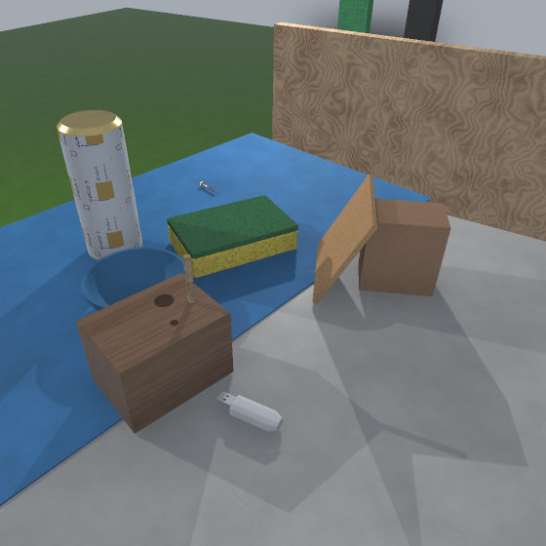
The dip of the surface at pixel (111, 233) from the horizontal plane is 90 degrees.
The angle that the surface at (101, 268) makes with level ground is 74 degrees.
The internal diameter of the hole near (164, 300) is 1.4 cm.
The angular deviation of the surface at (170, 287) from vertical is 90 degrees.
